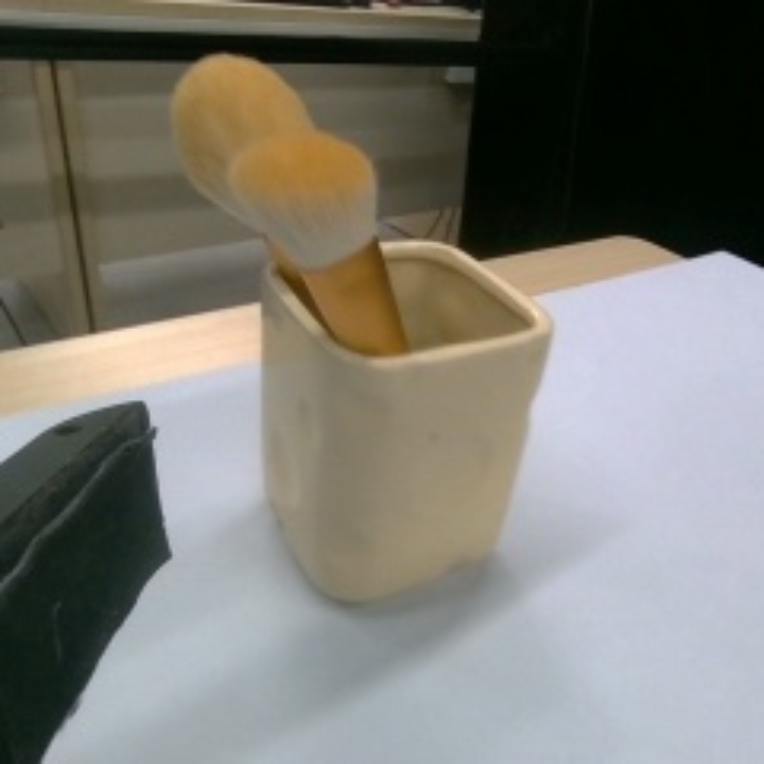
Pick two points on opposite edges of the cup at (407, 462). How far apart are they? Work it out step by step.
Actual span ~ 13.1 cm
Edges: (407, 243), (407, 587)
Apparent span = 587 - 243 = 344 px
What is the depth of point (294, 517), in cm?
25.1
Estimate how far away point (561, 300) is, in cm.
50.4
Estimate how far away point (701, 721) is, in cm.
23.3
